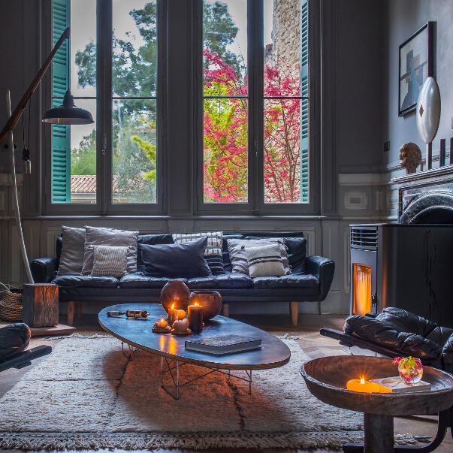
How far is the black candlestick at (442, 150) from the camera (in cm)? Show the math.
Opposite edges: (442, 138), (442, 166)
Actual size: about 21.0 cm
Size in the image = 166 - 138 = 28 px
Focal length: about 490 px
Depth = focal length * actual size / size in the image = 490 * 21.0 / 28 = 367.5 cm
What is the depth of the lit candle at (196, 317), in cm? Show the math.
Opposite edges: (195, 302), (196, 331)
Actual size: about 15.8 cm
Size in the image = sqrt((196 - 195)^2 + (331 - 302)^2) = 29 px
Depth = focal length * actual size / size in the image = 490 * 15.8 / 29 = 267.0 cm
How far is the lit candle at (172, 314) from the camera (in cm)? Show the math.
Opposite edges: (172, 304), (171, 327)
Actual size: about 13.1 cm
Size in the image = sqrt((172 - 171)^2 + (327 - 304)^2) = 23 px
Depth = focal length * actual size / size in the image = 490 * 13.1 / 23 = 279.1 cm
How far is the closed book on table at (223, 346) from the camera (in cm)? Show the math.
Opposite edges: (185, 349), (261, 339)
Actual size: about 35.1 cm
Size in the image = sqrt((261 - 185)^2 + (349 - 339)^2) = 77 px
Depth = focal length * actual size / size in the image = 490 * 35.1 / 77 = 223.4 cm
